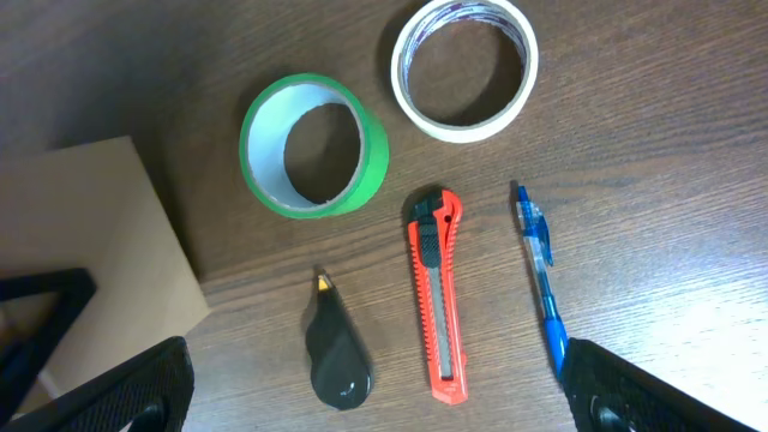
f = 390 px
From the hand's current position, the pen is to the right.
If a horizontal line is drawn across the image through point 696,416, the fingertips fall above it.
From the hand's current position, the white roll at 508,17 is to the right.
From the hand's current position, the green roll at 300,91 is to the left.
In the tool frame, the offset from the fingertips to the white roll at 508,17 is 77 millimetres right, 83 millimetres up and 197 millimetres forward.
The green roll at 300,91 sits 254 millimetres from the camera.
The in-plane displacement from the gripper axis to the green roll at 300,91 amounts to 54 millimetres left and 39 millimetres up.
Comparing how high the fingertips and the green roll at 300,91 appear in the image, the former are lower.
